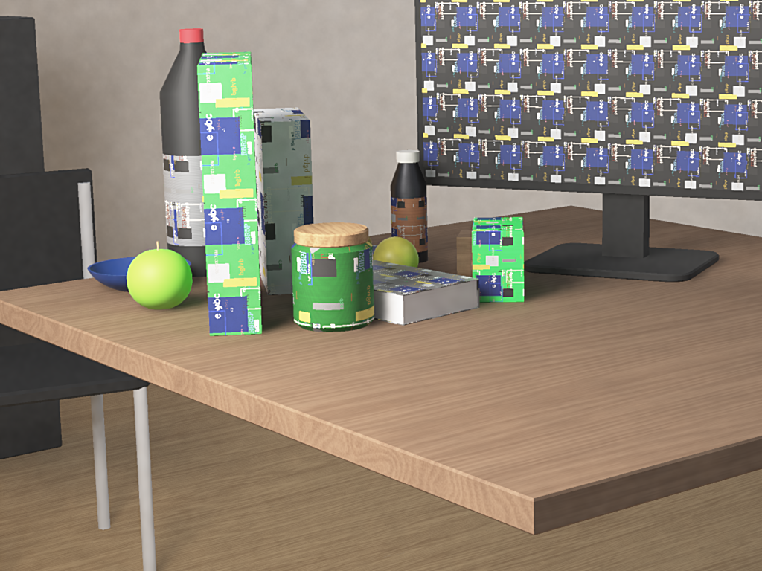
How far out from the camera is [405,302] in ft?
6.325

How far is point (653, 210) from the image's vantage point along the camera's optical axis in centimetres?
530.5

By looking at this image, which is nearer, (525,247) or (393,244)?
(393,244)

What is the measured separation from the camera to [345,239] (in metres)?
1.885

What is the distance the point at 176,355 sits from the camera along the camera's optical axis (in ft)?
5.963

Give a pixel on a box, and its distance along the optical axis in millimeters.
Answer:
(281, 190), 2082 millimeters

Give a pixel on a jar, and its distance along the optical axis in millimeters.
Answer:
[333, 276], 1887 millimeters

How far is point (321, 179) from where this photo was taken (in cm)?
568.5

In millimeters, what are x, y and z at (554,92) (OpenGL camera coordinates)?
(221, 246, -2223)

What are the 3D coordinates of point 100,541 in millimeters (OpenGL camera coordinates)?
(-646, -590, -4018)

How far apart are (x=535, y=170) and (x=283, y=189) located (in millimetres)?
361

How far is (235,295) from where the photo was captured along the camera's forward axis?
1.893 meters

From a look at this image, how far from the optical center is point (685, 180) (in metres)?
2.169

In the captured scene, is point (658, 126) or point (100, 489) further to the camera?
point (100, 489)

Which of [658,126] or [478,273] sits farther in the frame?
[658,126]

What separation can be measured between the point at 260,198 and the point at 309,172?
0.097 meters

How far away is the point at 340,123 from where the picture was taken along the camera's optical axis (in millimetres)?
5622

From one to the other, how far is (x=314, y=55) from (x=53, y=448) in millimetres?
1609

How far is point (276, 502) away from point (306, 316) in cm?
241.3
